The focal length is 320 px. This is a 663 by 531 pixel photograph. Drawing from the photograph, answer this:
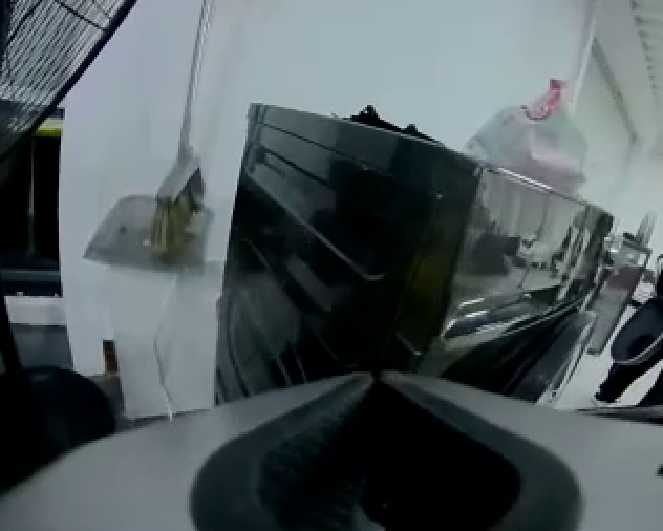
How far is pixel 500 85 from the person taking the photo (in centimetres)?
114.8

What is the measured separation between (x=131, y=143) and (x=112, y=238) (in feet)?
0.737

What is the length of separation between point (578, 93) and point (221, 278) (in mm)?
2313

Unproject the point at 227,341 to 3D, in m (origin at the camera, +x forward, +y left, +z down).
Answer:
(0.645, 0.213, 0.157)

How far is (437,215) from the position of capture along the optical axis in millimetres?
193

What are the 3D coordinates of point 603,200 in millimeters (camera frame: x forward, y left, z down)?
(3297, -3650, -788)

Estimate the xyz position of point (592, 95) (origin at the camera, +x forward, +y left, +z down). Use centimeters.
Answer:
(203.6, -236.1, -150.2)

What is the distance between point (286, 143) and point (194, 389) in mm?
720

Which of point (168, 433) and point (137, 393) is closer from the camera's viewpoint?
point (168, 433)

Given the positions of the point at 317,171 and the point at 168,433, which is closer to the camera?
the point at 168,433

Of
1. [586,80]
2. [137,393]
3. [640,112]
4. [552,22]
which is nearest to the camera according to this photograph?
[137,393]

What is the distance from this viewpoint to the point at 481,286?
0.700 feet

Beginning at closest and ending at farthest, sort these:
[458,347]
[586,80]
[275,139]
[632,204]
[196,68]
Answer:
[458,347] < [275,139] < [196,68] < [586,80] < [632,204]

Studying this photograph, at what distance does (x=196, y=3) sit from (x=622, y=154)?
5.167 metres

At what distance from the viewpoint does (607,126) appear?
2.497 metres

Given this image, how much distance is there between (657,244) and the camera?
337.3 centimetres

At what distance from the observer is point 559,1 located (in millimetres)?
1091

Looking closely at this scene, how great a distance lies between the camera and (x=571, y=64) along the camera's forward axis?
1.396m

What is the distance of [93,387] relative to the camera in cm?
84.7

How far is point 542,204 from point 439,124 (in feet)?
3.324

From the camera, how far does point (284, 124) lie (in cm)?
39.8

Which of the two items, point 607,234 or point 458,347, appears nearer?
point 458,347

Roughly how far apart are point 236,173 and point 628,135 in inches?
204.62
